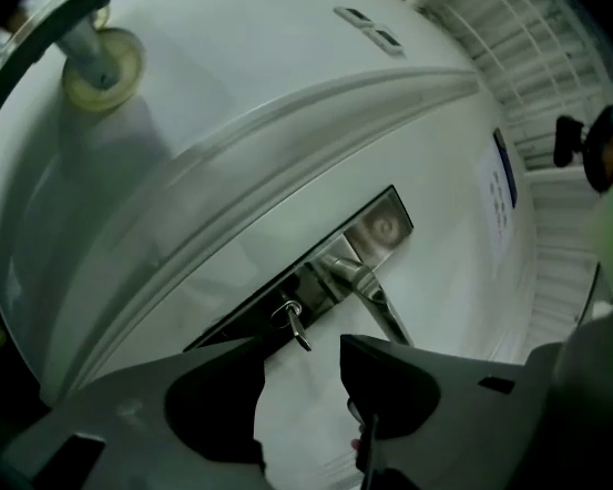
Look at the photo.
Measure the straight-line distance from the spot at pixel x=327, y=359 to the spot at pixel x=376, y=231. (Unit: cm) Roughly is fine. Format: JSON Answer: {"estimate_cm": 18}
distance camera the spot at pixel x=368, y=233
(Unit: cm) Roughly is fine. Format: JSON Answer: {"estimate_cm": 18}
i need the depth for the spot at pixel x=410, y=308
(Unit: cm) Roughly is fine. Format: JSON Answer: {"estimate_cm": 22}
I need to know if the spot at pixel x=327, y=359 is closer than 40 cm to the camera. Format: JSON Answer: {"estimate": true}
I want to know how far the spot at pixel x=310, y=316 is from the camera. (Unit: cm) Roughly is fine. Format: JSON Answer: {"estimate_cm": 17}
